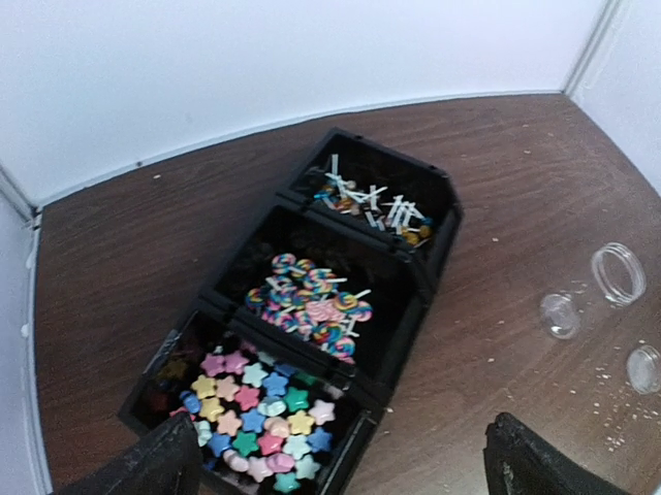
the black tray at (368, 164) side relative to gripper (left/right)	Right.
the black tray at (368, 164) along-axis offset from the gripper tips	34.1 centimeters.
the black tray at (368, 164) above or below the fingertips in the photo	Above.
